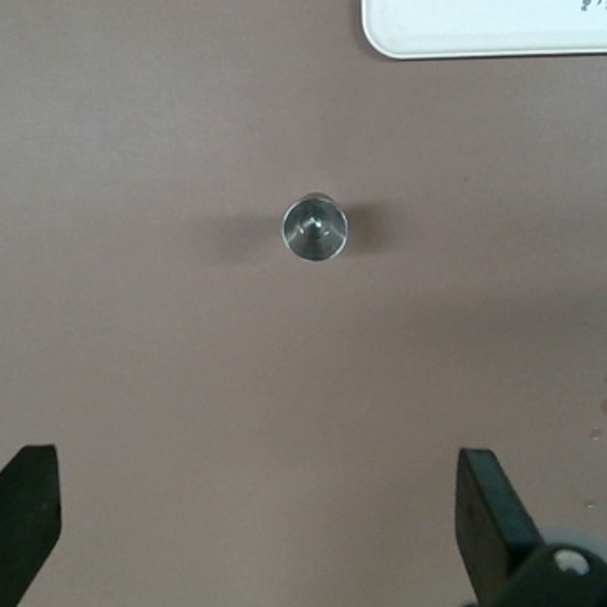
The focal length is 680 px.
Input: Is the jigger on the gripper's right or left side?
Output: right
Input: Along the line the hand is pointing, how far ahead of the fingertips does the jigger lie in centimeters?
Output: 43.8
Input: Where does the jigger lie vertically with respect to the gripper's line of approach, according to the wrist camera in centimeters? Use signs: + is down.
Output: -3.0
